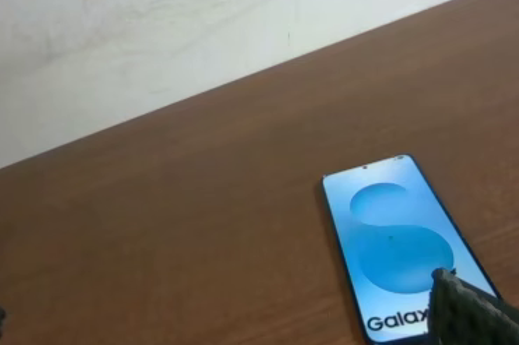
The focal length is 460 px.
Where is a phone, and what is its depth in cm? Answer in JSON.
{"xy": [400, 239], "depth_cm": 29.9}
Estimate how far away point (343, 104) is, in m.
0.476
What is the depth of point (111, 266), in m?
0.384
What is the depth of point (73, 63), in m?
0.591
